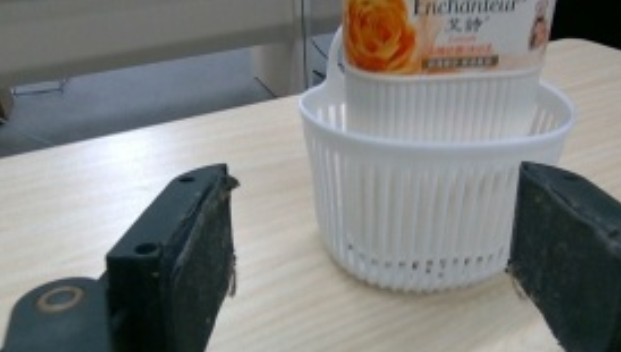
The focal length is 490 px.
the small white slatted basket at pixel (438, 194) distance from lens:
23 centimetres.
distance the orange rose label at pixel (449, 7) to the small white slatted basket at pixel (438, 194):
8 centimetres.
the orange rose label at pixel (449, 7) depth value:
21 centimetres.
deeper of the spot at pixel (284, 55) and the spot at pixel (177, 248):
The spot at pixel (284, 55).
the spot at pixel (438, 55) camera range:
22 centimetres.
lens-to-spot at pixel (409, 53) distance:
22 centimetres.
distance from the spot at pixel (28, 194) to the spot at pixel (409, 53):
30 centimetres.
